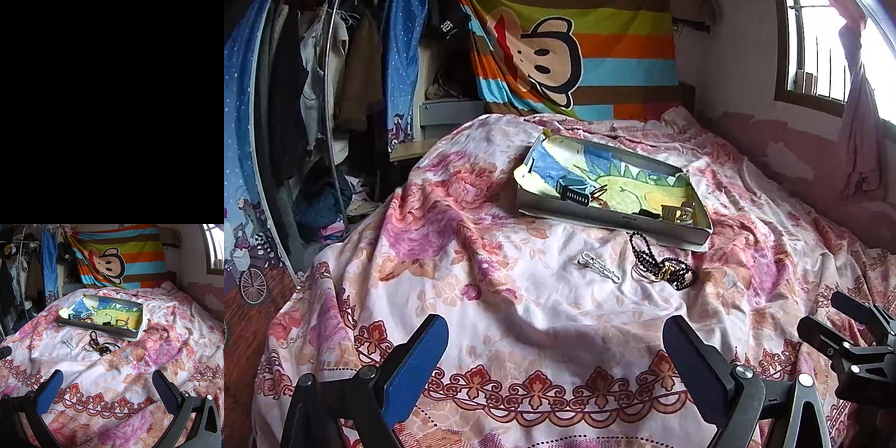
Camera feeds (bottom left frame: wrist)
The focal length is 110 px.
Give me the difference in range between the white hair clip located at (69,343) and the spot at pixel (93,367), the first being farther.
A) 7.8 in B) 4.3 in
B
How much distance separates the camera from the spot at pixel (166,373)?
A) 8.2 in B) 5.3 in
A
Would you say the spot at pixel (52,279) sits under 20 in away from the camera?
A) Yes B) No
B
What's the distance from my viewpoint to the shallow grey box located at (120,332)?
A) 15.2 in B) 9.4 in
A
